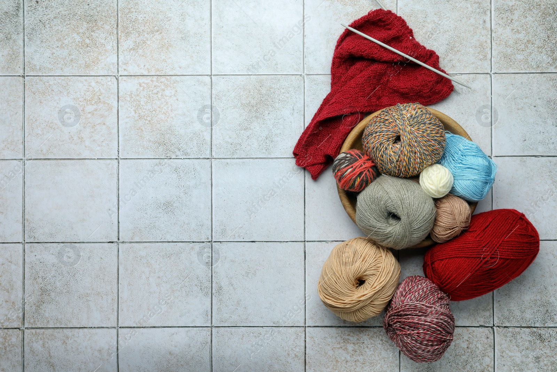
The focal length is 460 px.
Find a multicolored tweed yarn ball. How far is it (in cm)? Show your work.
Pixel: (403, 140)
Opposite edges: (363, 145), (444, 133)
Span in pixels = √((444 − 363)² + (145 − 133)²) = 82 px
Real span ≈ 9.8 cm
Depth = focal length × real span ÷ span in pixels = 460 × 9.8 ÷ 82 = 55.0 cm
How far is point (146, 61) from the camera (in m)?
0.651
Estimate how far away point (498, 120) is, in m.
0.643
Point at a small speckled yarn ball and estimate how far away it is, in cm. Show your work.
Pixel: (420, 319)
Opposite edges: (410, 277), (429, 361)
Span in pixels = √((429 − 410)² + (361 − 277)²) = 86 px
Real span ≈ 10.6 cm
Depth = focal length × real span ÷ span in pixels = 460 × 10.6 ÷ 86 = 56.7 cm
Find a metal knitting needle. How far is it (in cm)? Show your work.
Pixel: (405, 55)
Opposite edges: (340, 23), (470, 88)
Span in pixels = √((470 − 340)² + (88 − 23)²) = 145 px
Real span ≈ 19.5 cm
Depth = focal length × real span ÷ span in pixels = 460 × 19.5 ÷ 145 = 61.9 cm
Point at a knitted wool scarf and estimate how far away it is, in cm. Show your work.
Pixel: (368, 84)
Opposite edges: (296, 162), (413, 34)
Span in pixels = √((413 − 296)² + (162 − 34)²) = 173 px
Real span ≈ 23.5 cm
Depth = focal length × real span ÷ span in pixels = 460 × 23.5 ÷ 173 = 62.5 cm
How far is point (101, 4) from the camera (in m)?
0.653
